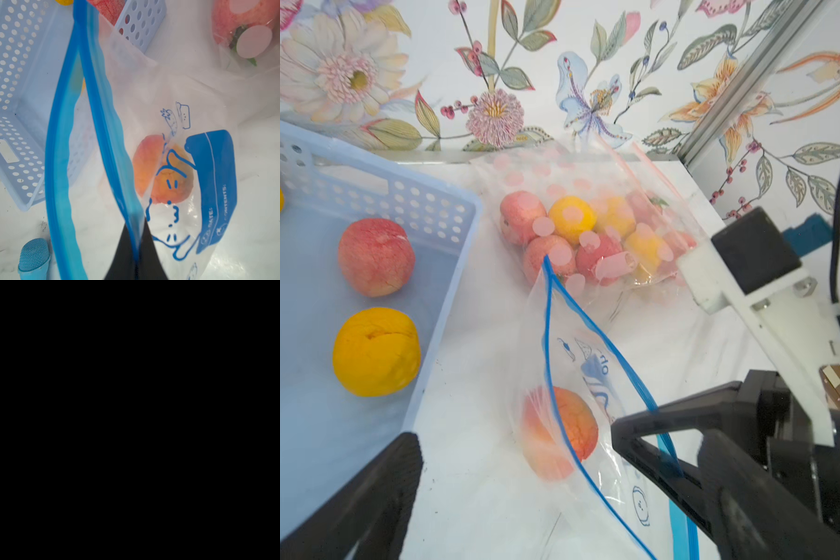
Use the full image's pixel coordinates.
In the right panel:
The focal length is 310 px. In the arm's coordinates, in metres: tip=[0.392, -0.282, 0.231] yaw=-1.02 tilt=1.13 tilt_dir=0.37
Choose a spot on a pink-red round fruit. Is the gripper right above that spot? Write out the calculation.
Pink-red round fruit: pixel (375, 258)
Spot straight below the gripper: (467, 490)
Offset right in the image ≈ -0.113 m
Offset up in the image ≈ 0.155 m
Image right, in the arm's axes = (cos(yaw), sin(yaw)) = (cos(-1.02), sin(-1.02)) = (0.523, -0.852)
Image up, in the arm's axes = (-sin(yaw), cos(yaw)) = (0.852, 0.523)
Move = offset right × image right + offset up × image up = -0.113 × (0.523, -0.852) + 0.155 × (0.852, 0.523) = (0.073, 0.177) m
New position = tip + move = (0.392, -0.282) + (0.073, 0.177) = (0.465, -0.105) m
Length of the move = √(0.073² + 0.177²) = 0.191 m
Lined up (within 0.02 m)? 0.191 ≥ 0.02, so no
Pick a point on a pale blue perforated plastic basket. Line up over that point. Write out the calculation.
Pale blue perforated plastic basket: pixel (408, 203)
Spot straight below the gripper: (467, 490)
Offset right in the image ≈ -0.105 m
Offset up in the image ≈ 0.225 m
Image right, in the arm's axes = (cos(yaw), sin(yaw)) = (cos(-1.02), sin(-1.02)) = (0.523, -0.852)
Image up, in the arm's axes = (-sin(yaw), cos(yaw)) = (0.852, 0.523)
Move = offset right × image right + offset up × image up = -0.105 × (0.523, -0.852) + 0.225 × (0.852, 0.523) = (0.137, 0.207) m
New position = tip + move = (0.392, -0.282) + (0.137, 0.207) = (0.529, -0.075) m
Length of the move = √(0.137² + 0.207²) = 0.248 m
Lined up to begin with (within 0.02 m)? 0.248 ≥ 0.02, so no
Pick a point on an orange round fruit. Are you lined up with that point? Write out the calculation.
Orange round fruit: pixel (377, 350)
Spot straight below the gripper: (467, 490)
Offset right in the image ≈ -0.088 m
Offset up in the image ≈ 0.079 m
Image right, in the arm's axes = (cos(yaw), sin(yaw)) = (cos(-1.02), sin(-1.02)) = (0.523, -0.852)
Image up, in the arm's axes = (-sin(yaw), cos(yaw)) = (0.852, 0.523)
Move = offset right × image right + offset up × image up = -0.088 × (0.523, -0.852) + 0.079 × (0.852, 0.523) = (0.021, 0.116) m
New position = tip + move = (0.392, -0.282) + (0.021, 0.116) = (0.413, -0.166) m
Length of the move = √(0.021² + 0.116²) = 0.118 m
Lined up (within 0.02 m)? 0.118 ≥ 0.02, so no
